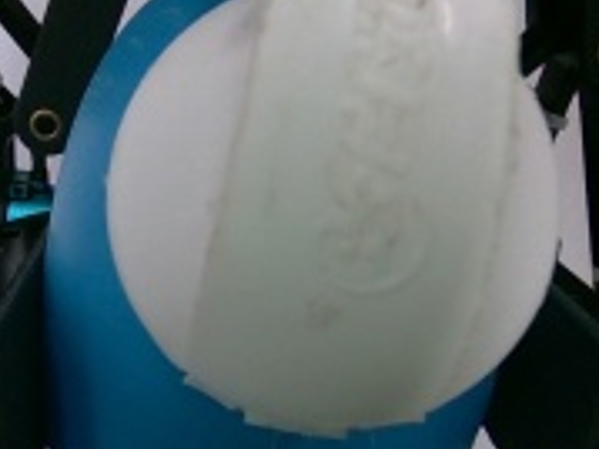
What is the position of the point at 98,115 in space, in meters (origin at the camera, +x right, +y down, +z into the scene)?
(-0.023, -0.013, 0.083)

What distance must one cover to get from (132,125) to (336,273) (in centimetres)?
2.5

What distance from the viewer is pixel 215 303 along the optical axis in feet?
0.216

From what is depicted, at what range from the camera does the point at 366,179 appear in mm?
63

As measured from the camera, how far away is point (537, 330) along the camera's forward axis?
9.6 centimetres

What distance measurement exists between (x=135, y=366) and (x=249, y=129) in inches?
1.25

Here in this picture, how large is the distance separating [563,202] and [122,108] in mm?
268

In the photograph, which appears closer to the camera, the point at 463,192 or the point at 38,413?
the point at 463,192

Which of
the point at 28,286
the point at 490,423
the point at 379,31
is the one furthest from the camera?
the point at 490,423

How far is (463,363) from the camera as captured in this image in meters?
0.072

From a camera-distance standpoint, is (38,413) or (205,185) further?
(38,413)

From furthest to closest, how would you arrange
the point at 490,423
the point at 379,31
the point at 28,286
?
the point at 490,423 > the point at 28,286 > the point at 379,31

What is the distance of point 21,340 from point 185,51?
38mm

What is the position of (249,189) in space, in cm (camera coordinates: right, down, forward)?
(-0.4, -0.3, 6.2)

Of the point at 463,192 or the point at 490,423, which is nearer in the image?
the point at 463,192

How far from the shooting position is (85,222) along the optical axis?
0.080 meters

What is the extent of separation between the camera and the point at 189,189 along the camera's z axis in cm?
6.7

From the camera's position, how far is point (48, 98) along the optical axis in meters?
0.151

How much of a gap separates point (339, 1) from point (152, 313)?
0.033m

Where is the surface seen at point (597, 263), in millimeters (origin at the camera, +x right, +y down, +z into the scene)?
(163, 22, 430)

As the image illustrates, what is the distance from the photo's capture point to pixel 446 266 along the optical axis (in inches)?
2.60

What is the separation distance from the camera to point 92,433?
83 mm
